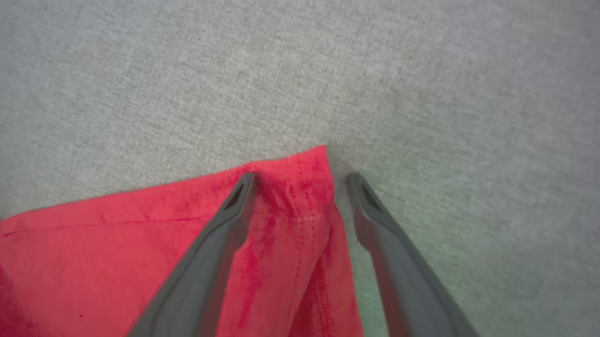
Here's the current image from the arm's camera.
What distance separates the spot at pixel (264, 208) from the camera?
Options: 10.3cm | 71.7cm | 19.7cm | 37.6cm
10.3cm
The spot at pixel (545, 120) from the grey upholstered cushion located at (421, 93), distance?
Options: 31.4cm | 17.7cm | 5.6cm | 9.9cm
5.6cm
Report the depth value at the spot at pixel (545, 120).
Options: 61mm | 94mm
94mm
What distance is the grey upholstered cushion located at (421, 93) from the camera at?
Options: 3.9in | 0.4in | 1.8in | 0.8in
3.9in
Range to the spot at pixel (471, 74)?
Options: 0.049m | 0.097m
0.097m
